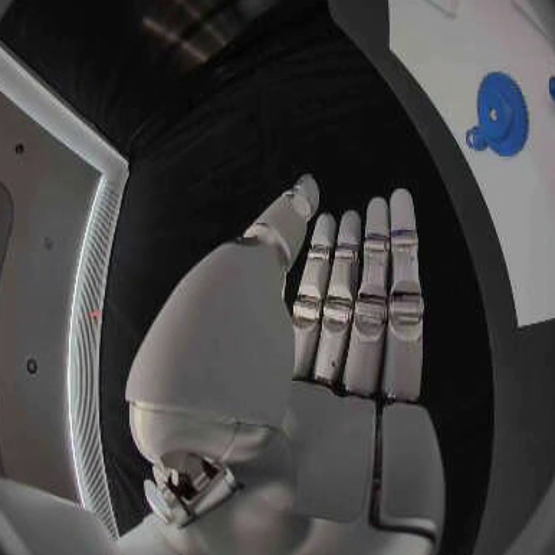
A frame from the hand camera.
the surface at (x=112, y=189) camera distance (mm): 1169
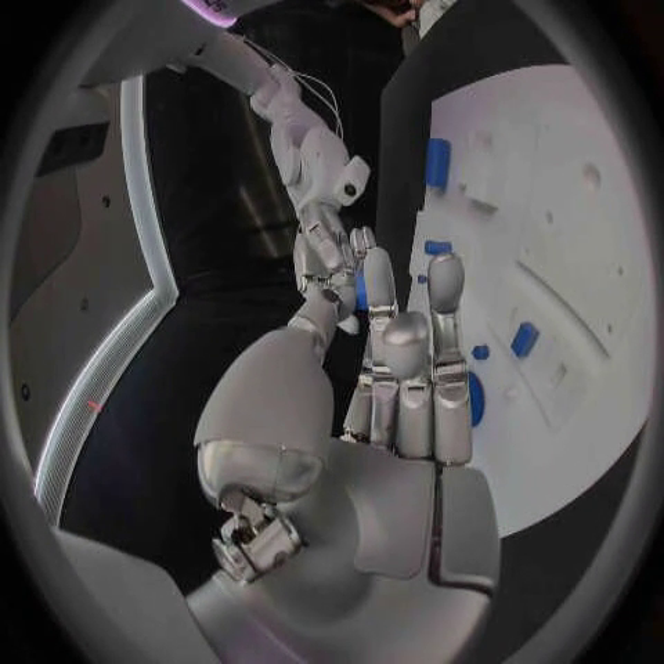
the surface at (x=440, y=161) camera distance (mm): 196
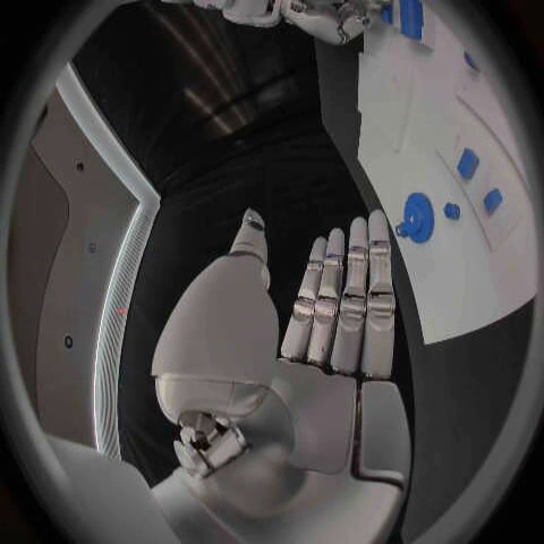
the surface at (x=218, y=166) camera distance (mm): 1217
